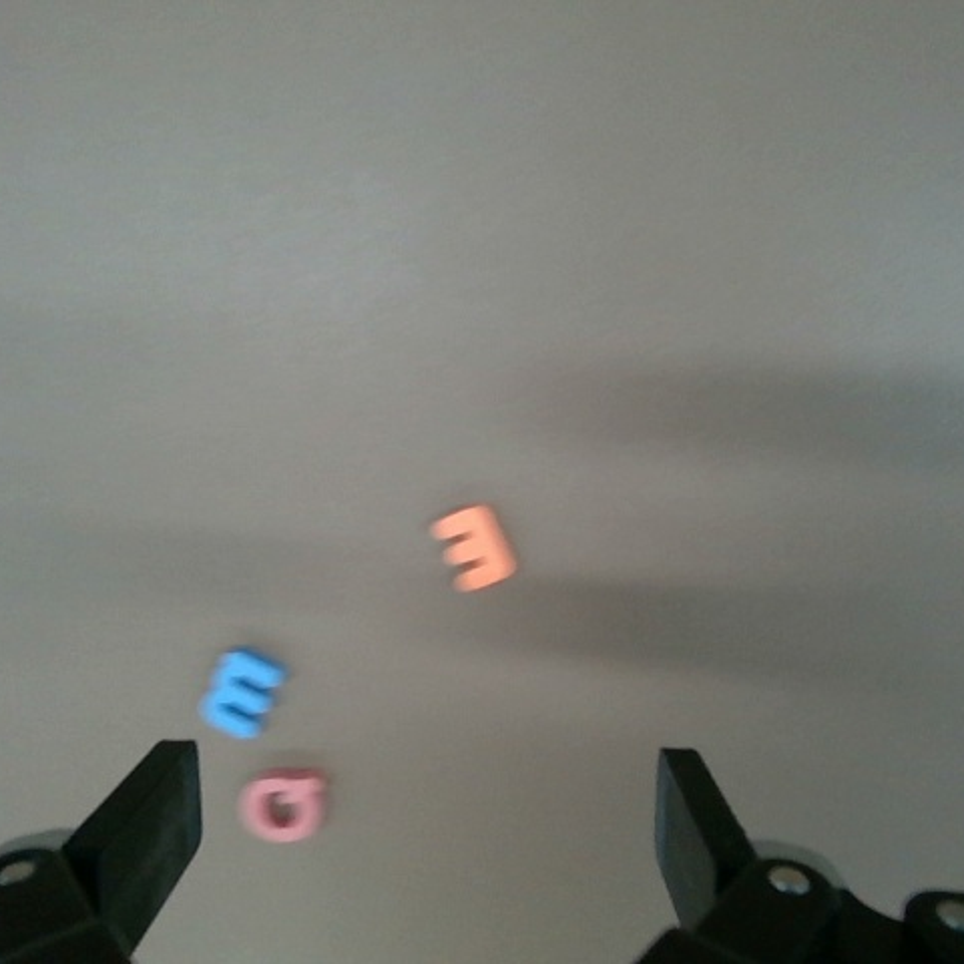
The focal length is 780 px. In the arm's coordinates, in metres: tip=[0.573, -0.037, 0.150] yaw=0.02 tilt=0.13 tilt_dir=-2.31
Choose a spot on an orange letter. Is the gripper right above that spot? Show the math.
Orange letter: pixel (478, 547)
Where the gripper would land: (485, 579)
Offset right in the image ≈ -0.003 m
Offset up in the image ≈ 0.014 m
Image right, in the arm's axes = (cos(yaw), sin(yaw)) = (cos(0.02), sin(0.02)) = (1.000, 0.020)
Image up, in the arm's axes = (-sin(yaw), cos(yaw)) = (-0.020, 1.000)
Move = offset right × image right + offset up × image up = -0.003 × (1.000, 0.020) + 0.014 × (-0.020, 1.000) = (-0.003, 0.014) m
Target = tip + move = (0.573, -0.037) + (-0.003, 0.014) = (0.570, -0.023) m
Distance to move = √((-0.003)² + 0.014²) = 0.014 m
Lined up (within 0.02 m)? 0.014 < 0.02, so yes
